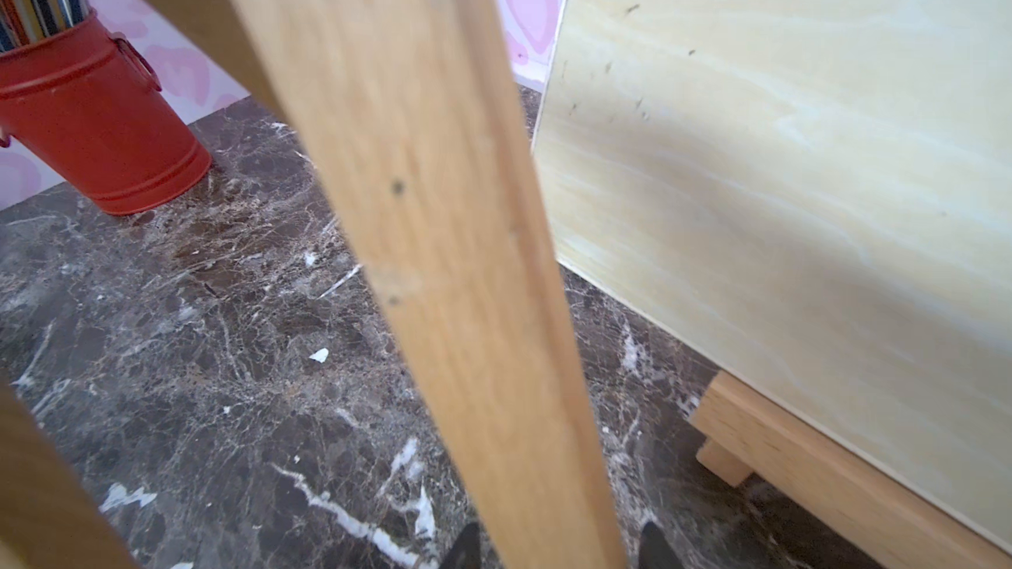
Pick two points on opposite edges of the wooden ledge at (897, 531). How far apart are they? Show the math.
Physical span ≈ 2.2 cm
Opposite edges: (878, 562), (920, 496)
Span in the image = √((920 - 878)² + (562 - 496)²) = 78 px
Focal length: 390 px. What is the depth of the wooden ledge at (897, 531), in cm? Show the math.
Depth = focal length · physical span / span in the image = 390 · 2.2 / 78 = 11.0 cm
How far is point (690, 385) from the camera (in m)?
0.204
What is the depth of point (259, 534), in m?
0.179
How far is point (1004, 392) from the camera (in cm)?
10.6
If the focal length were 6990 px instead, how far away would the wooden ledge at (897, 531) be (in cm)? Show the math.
Depth = focal length · physical span / span in the image = 6990 · 2.2 / 78 = 197.2 cm
